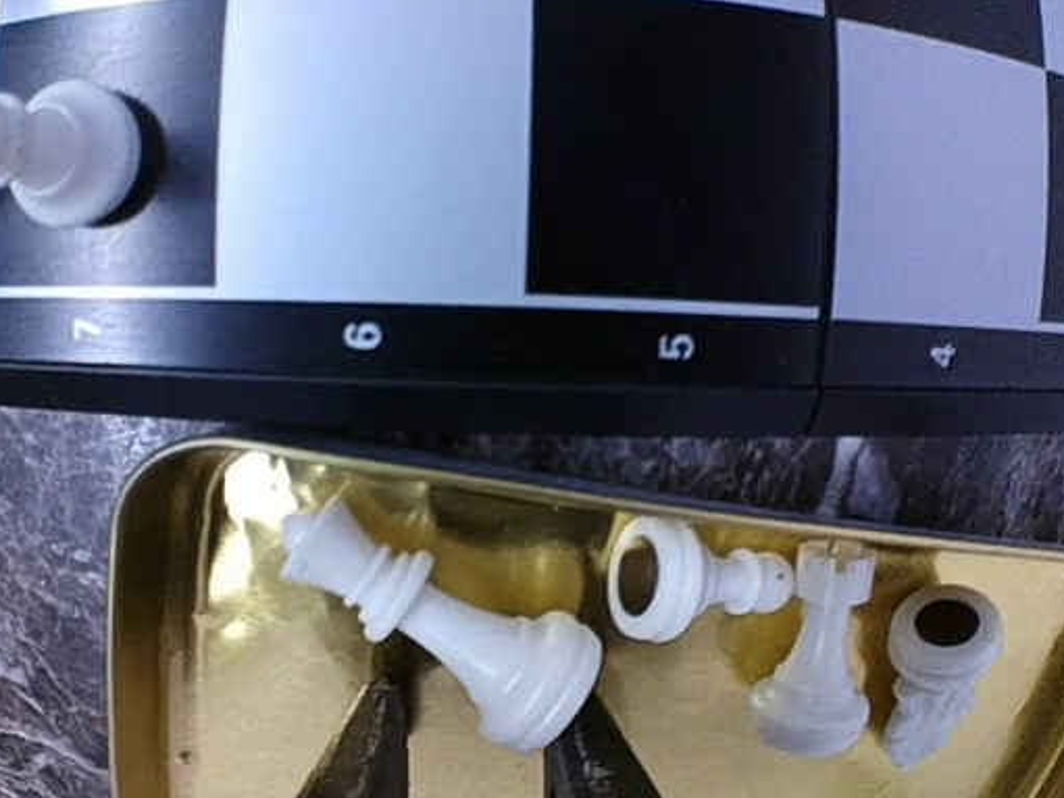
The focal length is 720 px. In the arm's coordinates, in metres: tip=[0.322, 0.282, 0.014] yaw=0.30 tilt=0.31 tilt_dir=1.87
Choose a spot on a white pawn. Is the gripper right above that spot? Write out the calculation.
White pawn: pixel (748, 582)
Spot straight below the gripper: (474, 712)
Error right in the image ≈ 0.035 m
Error up in the image ≈ 0.023 m
Image right, in the arm's axes = (cos(yaw), sin(yaw)) = (cos(0.30), sin(0.30)) = (0.955, 0.296)
Image up, in the arm's axes = (-sin(yaw), cos(yaw)) = (-0.296, 0.955)
Move = error right * image right + error up * image up = 0.035 * (0.955, 0.296) + 0.023 * (-0.296, 0.955) = (0.027, 0.032) m
Target = tip + move = (0.322, 0.282) + (0.027, 0.032) = (0.349, 0.314) m
Distance to move = sqrt(0.027^2 + 0.032^2) = 0.042 m
Lined up (within 0.02 m)? 0.042 >= 0.02, so no
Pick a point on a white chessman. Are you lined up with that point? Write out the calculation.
White chessman: pixel (525, 671)
Spot straight below the gripper: (474, 712)
Error right in the image ≈ 0.007 m
Error up in the image ≈ 0.018 m
Image right, in the arm's axes = (cos(yaw), sin(yaw)) = (cos(0.30), sin(0.30)) = (0.955, 0.296)
Image up, in the arm's axes = (-sin(yaw), cos(yaw)) = (-0.296, 0.955)
Move = error right * image right + error up * image up = 0.007 * (0.955, 0.296) + 0.018 * (-0.296, 0.955) = (0.001, 0.019) m
Target = tip + move = (0.322, 0.282) + (0.001, 0.019) = (0.323, 0.301) m
Distance to move = sqrt(0.001^2 + 0.019^2) = 0.019 m
Lined up (within 0.02 m)? 0.019 < 0.02, so yes
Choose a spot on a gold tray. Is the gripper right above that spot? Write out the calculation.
Gold tray: pixel (238, 669)
Spot straight below the gripper: (474, 712)
Error right in the image ≈ -0.034 m
Error up in the image ≈ 0.005 m
Image right, in the arm's axes = (cos(yaw), sin(yaw)) = (cos(0.30), sin(0.30)) = (0.955, 0.296)
Image up, in the arm's axes = (-sin(yaw), cos(yaw)) = (-0.296, 0.955)
Move = error right * image right + error up * image up = -0.034 * (0.955, 0.296) + 0.005 * (-0.296, 0.955) = (-0.034, -0.005) m
Target = tip + move = (0.322, 0.282) + (-0.034, -0.005) = (0.288, 0.277) m
Distance to move = sqrt((-0.034)^2 + (-0.005)^2) = 0.034 m
Lined up (within 0.02 m)? 0.034 >= 0.02, so no
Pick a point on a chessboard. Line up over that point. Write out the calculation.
Chessboard: pixel (673, 138)
Spot straight below the gripper: (474, 712)
Error right in the image ≈ 0.021 m
Error up in the image ≈ 0.075 m
Image right, in the arm's axes = (cos(yaw), sin(yaw)) = (cos(0.30), sin(0.30)) = (0.955, 0.296)
Image up, in the arm's axes = (-sin(yaw), cos(yaw)) = (-0.296, 0.955)
Move = error right * image right + error up * image up = 0.021 * (0.955, 0.296) + 0.075 * (-0.296, 0.955) = (-0.002, 0.078) m
Target = tip + move = (0.322, 0.282) + (-0.002, 0.078) = (0.320, 0.360) m
Distance to move = sqrt((-0.002)^2 + 0.078^2) = 0.078 m
Already lined up (within 0.02 m)? 0.078 >= 0.02, so no
